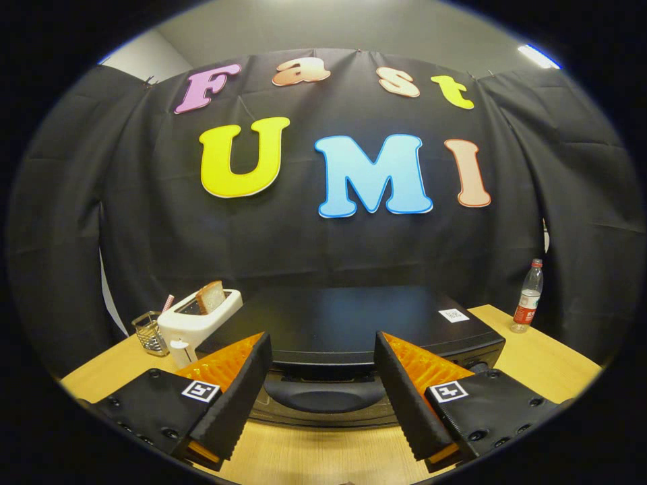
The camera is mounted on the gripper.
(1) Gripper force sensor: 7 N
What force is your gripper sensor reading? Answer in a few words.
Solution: 7 N
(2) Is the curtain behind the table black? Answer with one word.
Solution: Yes
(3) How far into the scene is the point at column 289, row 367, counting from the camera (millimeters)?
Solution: 156 millimeters
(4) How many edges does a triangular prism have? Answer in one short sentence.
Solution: A triangular prism has nine edges.
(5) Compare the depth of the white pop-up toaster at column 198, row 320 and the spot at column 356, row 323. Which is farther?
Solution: the white pop-up toaster
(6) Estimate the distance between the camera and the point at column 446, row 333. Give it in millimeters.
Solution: 178 millimeters
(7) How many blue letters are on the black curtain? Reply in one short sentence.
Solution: There is one blue letter on the curtain.
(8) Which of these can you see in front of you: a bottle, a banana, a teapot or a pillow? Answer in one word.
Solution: Bottle
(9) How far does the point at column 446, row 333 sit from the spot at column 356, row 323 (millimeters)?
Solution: 104 millimeters
